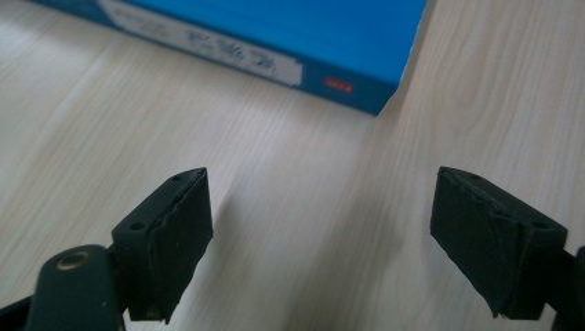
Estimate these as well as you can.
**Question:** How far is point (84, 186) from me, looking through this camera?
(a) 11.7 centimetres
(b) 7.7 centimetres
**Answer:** a

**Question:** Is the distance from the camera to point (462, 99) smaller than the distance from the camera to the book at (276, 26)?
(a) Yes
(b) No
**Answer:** b

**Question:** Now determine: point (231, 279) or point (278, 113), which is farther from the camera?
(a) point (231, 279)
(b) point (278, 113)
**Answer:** b

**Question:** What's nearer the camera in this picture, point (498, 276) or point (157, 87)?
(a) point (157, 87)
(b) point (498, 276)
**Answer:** b

